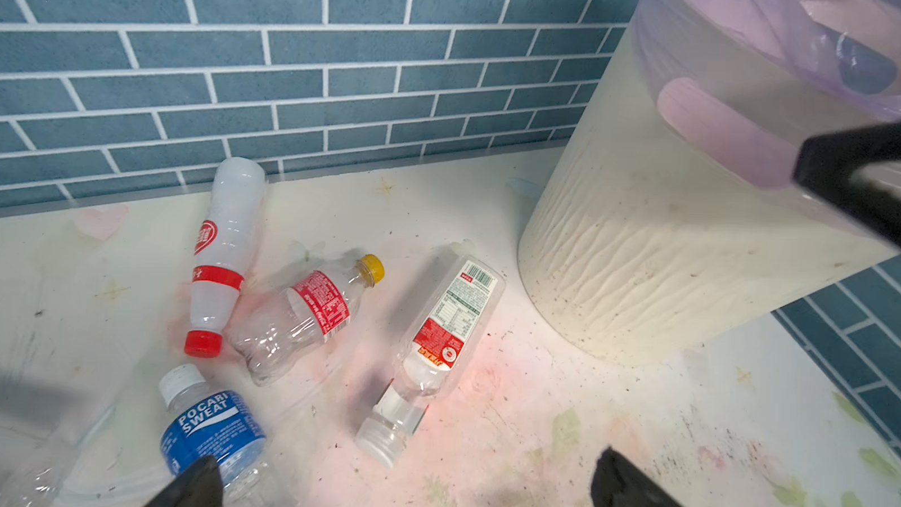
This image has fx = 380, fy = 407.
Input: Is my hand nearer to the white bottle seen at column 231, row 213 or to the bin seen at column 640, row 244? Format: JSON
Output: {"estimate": "bin"}
